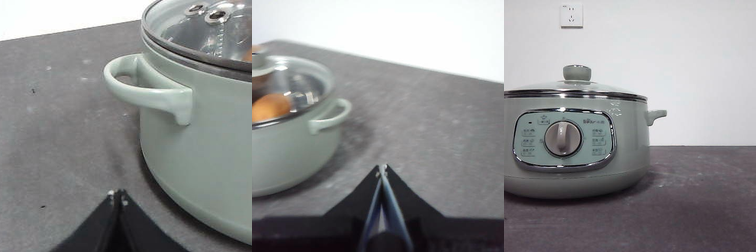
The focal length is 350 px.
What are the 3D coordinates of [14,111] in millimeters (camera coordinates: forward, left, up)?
(451, 146, 19)

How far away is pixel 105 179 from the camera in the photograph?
1.061 feet

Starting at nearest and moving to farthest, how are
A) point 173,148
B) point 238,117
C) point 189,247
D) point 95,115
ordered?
point 238,117, point 173,148, point 189,247, point 95,115

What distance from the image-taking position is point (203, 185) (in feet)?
0.717

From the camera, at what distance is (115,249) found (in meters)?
0.114

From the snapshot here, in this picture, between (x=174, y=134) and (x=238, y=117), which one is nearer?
(x=238, y=117)

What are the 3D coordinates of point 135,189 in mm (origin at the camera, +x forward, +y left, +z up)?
(309, -9, -57)

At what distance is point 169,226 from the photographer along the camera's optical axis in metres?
0.272

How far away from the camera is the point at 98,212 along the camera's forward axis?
0.111 meters

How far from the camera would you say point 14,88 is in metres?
0.513

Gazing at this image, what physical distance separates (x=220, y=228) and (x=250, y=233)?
2.2cm

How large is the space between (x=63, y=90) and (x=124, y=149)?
0.176m

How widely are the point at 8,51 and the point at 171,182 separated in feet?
1.682

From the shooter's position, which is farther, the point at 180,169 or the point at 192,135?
the point at 180,169

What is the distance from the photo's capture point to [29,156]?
1.195 feet

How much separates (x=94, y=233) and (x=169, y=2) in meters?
0.258

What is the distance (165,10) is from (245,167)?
164 millimetres

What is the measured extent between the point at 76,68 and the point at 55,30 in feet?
0.759

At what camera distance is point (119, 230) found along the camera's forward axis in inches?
4.41

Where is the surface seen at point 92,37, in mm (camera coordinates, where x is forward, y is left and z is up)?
(693, 68, 177)

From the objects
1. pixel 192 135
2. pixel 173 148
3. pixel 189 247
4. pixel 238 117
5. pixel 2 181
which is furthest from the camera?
pixel 2 181

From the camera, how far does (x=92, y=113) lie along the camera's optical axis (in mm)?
430

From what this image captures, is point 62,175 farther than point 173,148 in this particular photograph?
Yes
